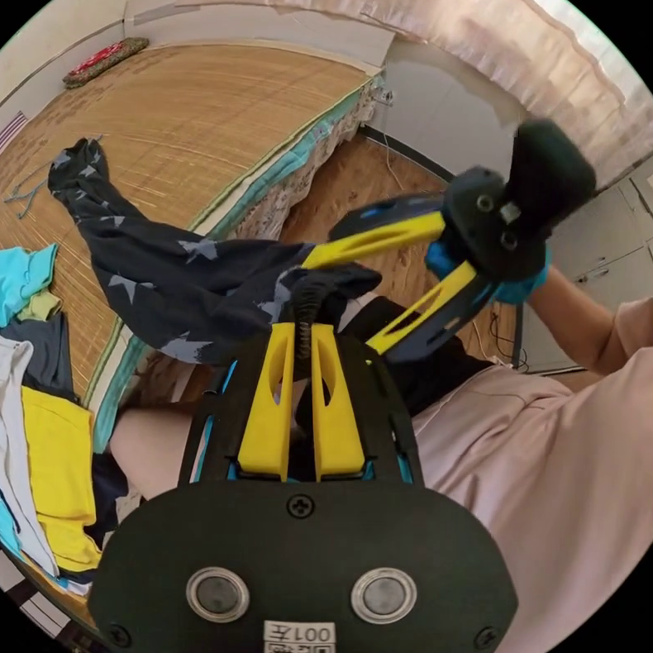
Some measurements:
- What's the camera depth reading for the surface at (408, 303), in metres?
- It's roughly 1.021m from the lens.
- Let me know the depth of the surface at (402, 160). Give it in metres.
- Its depth is about 1.249m.
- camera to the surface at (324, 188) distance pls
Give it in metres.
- Roughly 1.035m.
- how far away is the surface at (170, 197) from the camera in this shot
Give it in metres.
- Roughly 0.317m from the viewpoint.
